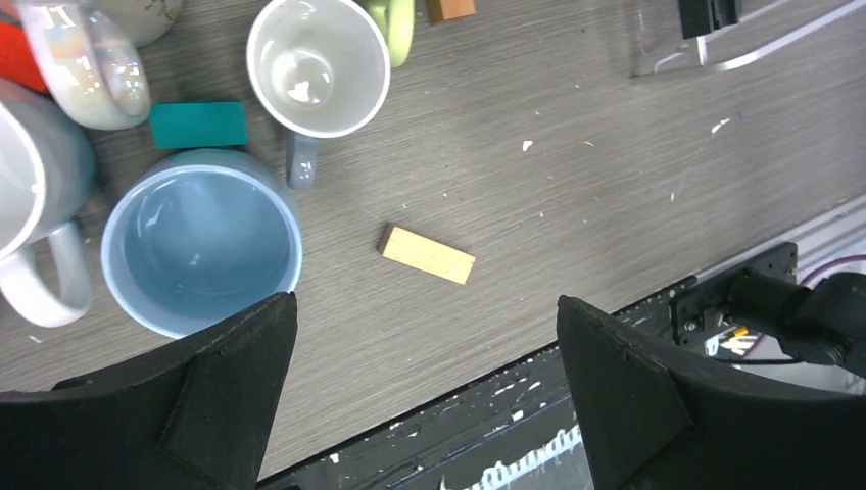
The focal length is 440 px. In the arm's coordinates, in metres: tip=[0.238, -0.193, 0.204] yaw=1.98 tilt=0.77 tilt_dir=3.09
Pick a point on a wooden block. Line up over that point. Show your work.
Wooden block: at (410, 249)
Going straight down, the gripper lands at: (326, 223)
Gap right in the picture ≈ 0.058 m
Gap up in the picture ≈ -0.021 m
Picture right, in the arm's axes = (cos(yaw), sin(yaw)) = (cos(1.98), sin(1.98)) = (-0.398, 0.917)
Picture up, in the arm's axes = (-sin(yaw), cos(yaw)) = (-0.917, -0.398)
Move = gap right * picture right + gap up * picture up = 0.058 * (-0.398, 0.917) + (-0.021) * (-0.917, -0.398) = (-0.004, 0.062) m
Target = tip + move = (0.238, -0.193) + (-0.004, 0.062) = (0.234, -0.131) m
Distance to move = sqrt((-0.004)^2 + 0.062^2) = 0.062 m
Already lined up (within 0.02 m)? 0.062 >= 0.02, so no
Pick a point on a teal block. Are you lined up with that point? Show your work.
Teal block: at (190, 125)
Going straight down, the gripper lands at: (326, 223)
Gap right in the picture ≈ -0.079 m
Gap up in the picture ≈ 0.066 m
Picture right, in the arm's axes = (cos(yaw), sin(yaw)) = (cos(1.98), sin(1.98)) = (-0.398, 0.917)
Picture up, in the arm's axes = (-sin(yaw), cos(yaw)) = (-0.917, -0.398)
Move = gap right * picture right + gap up * picture up = -0.079 * (-0.398, 0.917) + 0.066 * (-0.917, -0.398) = (-0.029, -0.099) m
Target = tip + move = (0.238, -0.193) + (-0.029, -0.099) = (0.209, -0.292) m
Distance to move = sqrt((-0.029)^2 + (-0.099)^2) = 0.103 m
Lined up (within 0.02 m)? 0.103 >= 0.02, so no
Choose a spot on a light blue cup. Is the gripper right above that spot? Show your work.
Light blue cup: at (202, 254)
Going straight down, the gripper lands at: (326, 223)
Gap right in the picture ≈ -0.083 m
Gap up in the picture ≈ -0.015 m
Picture right, in the arm's axes = (cos(yaw), sin(yaw)) = (cos(1.98), sin(1.98)) = (-0.398, 0.917)
Picture up, in the arm's axes = (-sin(yaw), cos(yaw)) = (-0.917, -0.398)
Move = gap right * picture right + gap up * picture up = -0.083 * (-0.398, 0.917) + (-0.015) * (-0.917, -0.398) = (0.047, -0.070) m
Target = tip + move = (0.238, -0.193) + (0.047, -0.070) = (0.285, -0.263) m
Distance to move = sqrt(0.047^2 + (-0.070)^2) = 0.084 m
Lined up (within 0.02 m)? 0.084 >= 0.02, so no
